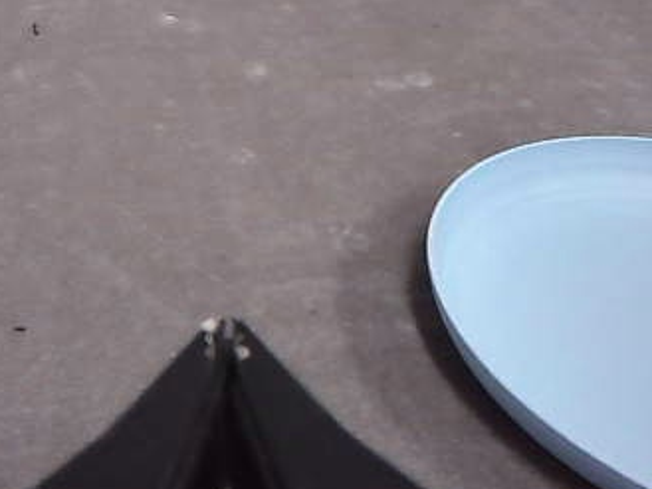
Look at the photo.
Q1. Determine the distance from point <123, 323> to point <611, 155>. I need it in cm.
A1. 21.7 centimeters

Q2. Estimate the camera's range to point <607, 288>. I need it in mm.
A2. 346 millimeters

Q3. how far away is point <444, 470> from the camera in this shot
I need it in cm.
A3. 27.5 centimeters

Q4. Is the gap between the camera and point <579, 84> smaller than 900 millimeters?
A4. yes

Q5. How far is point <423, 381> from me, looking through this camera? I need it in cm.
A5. 30.4 centimeters

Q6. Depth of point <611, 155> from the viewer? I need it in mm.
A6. 393 millimeters

